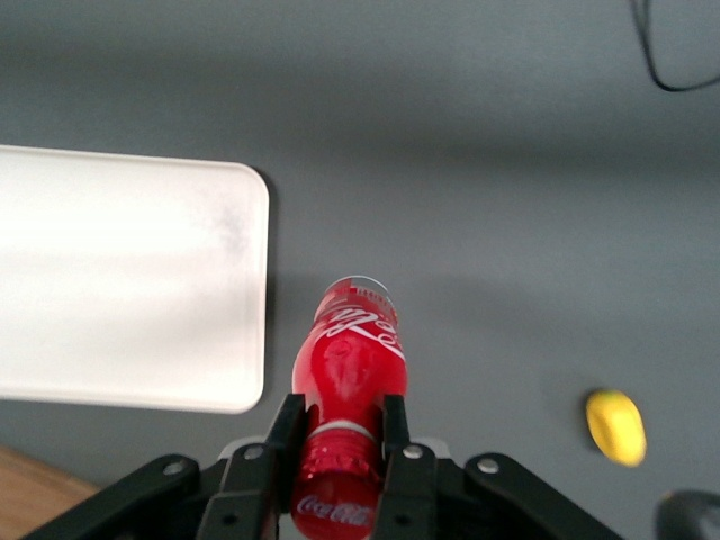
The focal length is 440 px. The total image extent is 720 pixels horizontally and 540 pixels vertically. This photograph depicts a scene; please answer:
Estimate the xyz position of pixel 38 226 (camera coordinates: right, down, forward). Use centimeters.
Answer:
(-33.5, -4.5, 44.1)

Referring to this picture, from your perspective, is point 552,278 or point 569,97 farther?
point 552,278

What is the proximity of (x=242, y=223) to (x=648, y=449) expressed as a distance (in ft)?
1.745

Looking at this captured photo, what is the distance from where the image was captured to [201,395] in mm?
479

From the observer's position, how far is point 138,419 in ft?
1.591

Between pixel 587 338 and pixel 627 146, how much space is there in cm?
20.6

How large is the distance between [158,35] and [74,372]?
0.364 meters

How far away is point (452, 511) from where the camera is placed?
9.7 cm

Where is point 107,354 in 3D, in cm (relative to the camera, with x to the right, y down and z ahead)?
(-28.1, 9.2, 46.8)

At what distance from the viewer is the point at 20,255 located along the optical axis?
446mm

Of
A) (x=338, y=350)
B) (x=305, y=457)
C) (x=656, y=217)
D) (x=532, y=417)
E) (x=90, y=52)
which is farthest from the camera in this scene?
(x=532, y=417)

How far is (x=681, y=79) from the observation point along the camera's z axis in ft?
1.399

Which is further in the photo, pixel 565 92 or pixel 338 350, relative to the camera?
pixel 565 92

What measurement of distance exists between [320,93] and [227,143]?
0.339ft

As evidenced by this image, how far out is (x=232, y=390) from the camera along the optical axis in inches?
18.81

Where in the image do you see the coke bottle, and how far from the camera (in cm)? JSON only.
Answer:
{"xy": [344, 383], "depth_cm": 15.6}

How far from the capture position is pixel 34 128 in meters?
0.422

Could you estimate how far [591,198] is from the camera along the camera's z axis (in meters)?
0.447
